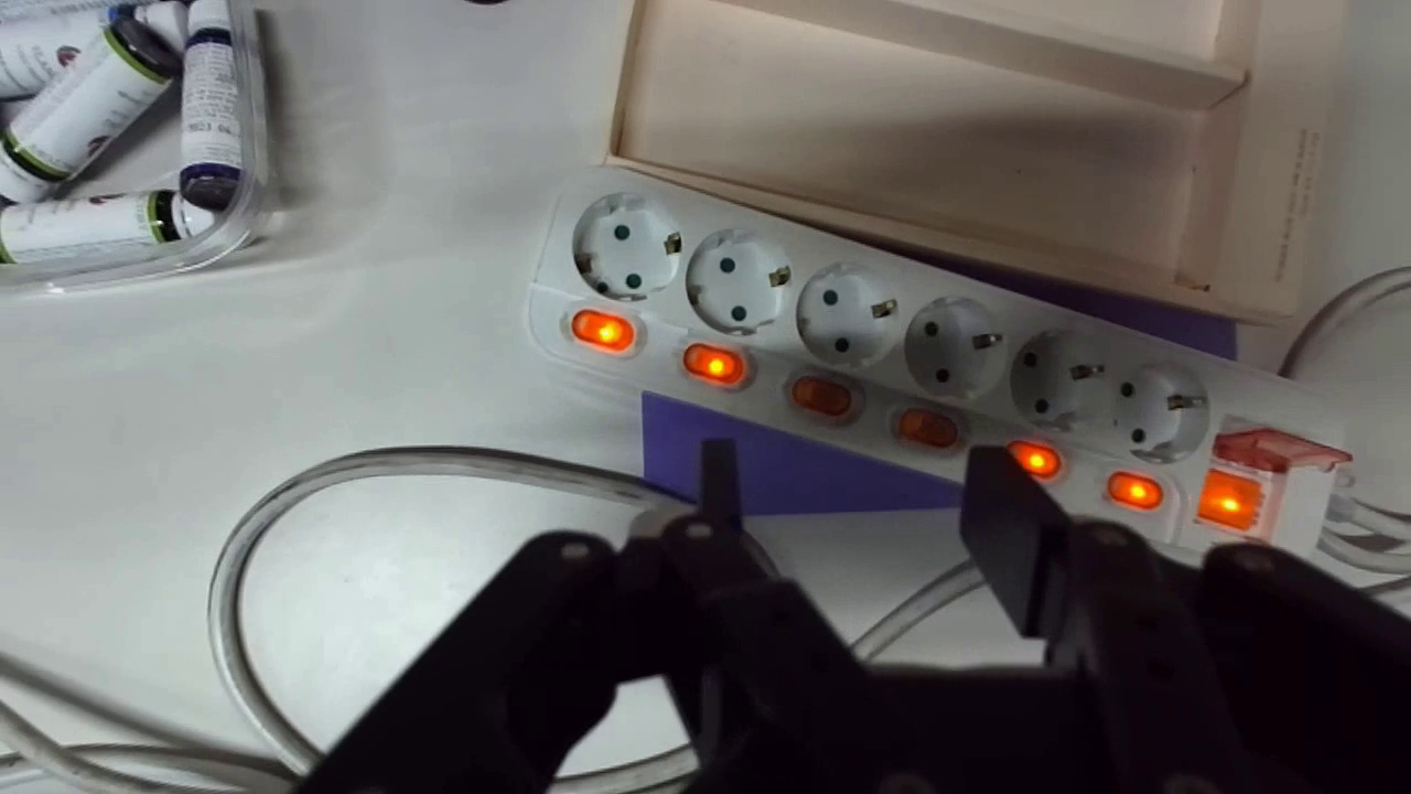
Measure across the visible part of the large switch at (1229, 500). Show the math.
True size: about 2.3 cm
Edges: (1202, 493), (1260, 508)
Size in the image = sqrt((1260 - 1202)^2 + (508 - 493)^2) = 60 px
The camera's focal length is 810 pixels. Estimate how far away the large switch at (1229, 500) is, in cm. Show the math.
Distance from the camera = focal length * true size / size in the image = 810 * 2.3 / 60 = 31.0 cm
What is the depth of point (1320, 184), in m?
0.359
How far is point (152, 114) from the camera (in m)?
0.309
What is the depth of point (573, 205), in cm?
28.2
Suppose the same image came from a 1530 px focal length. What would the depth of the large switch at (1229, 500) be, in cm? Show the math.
Distance from the camera = focal length * true size / size in the image = 1530 * 2.3 / 60 = 58.6 cm
